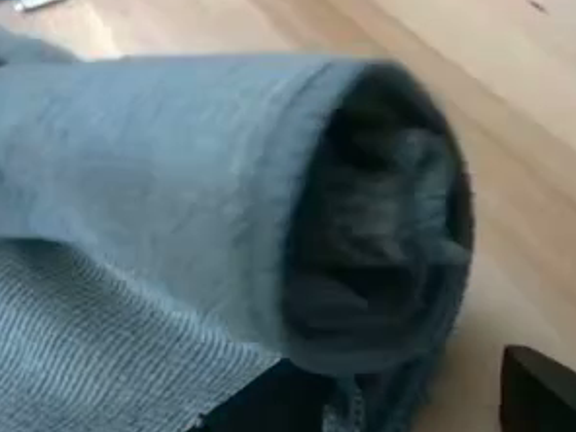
How far does the camera sit from the surface at <407, 390>?
Answer: 0.102 meters.
farther from camera: the surface at <115, 215> or the surface at <63, 265>?
Answer: The surface at <63, 265>.
what depth is the surface at <34, 115> at
Answer: 0.096 meters.
Where along the depth axis is the surface at <364, 240>, counting from the camera?
Answer: 0.080 meters.
What's the z-distance of the surface at <228, 261> from the camera?
Answer: 0.069 meters.
